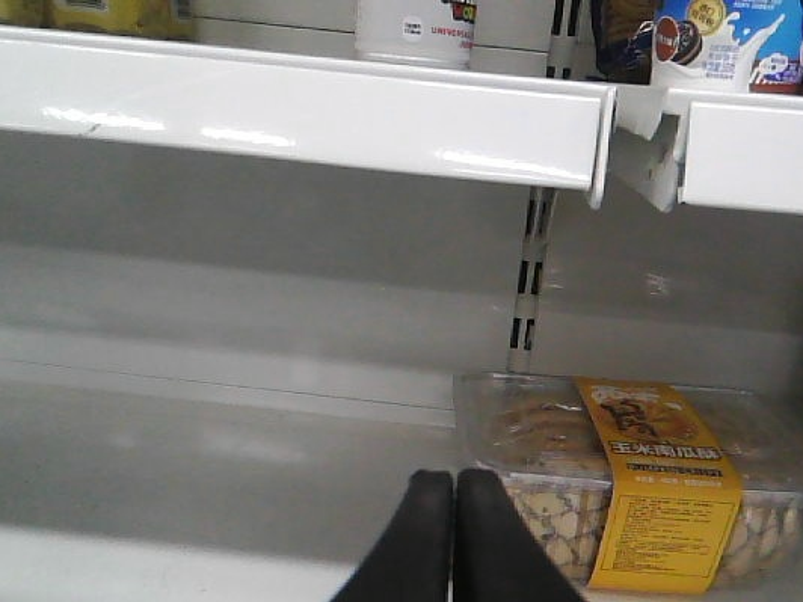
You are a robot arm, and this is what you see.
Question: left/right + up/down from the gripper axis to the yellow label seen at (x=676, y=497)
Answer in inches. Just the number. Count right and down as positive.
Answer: (5.0, 6.4)

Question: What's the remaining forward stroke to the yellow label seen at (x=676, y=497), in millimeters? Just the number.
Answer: 255

